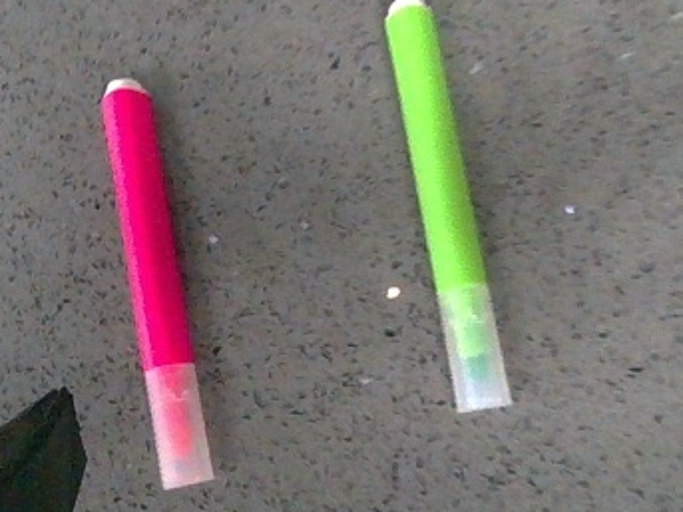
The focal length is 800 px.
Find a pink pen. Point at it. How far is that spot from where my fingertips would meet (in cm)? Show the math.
Where the fingertips would meet: at (391, 416), depth ≈ 10.0 cm
Pink pen: at (158, 293), depth ≈ 24.1 cm
Forward = object depth - fingertip depth = 24.1 - 10.0 = 14.1 cm
Right of the fingertips ≈ -6.0 cm
Down from the fingertips ≈ -0.6 cm
Total distance = √(forward² + right² + down²) = √(14.1² + (-6.0)² + (-0.6)²) = 15.3 cm
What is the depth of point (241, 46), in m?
0.273
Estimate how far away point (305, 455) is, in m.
0.234
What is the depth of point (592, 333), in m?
0.232
